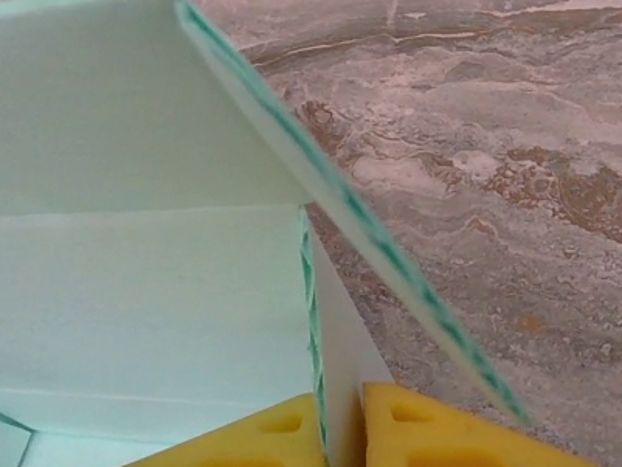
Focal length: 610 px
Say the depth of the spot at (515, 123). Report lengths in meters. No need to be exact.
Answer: About 0.23 m from the camera.
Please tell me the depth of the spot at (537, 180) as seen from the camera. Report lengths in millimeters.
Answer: 221 mm from the camera.
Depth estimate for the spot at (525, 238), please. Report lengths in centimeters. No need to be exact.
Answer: Somewhere near 21 cm.
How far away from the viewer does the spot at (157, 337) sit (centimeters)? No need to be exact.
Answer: 14 cm, roughly.
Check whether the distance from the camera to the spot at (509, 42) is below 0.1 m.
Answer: Nope
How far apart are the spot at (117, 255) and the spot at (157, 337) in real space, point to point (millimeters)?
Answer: About 37 mm, straight-line.
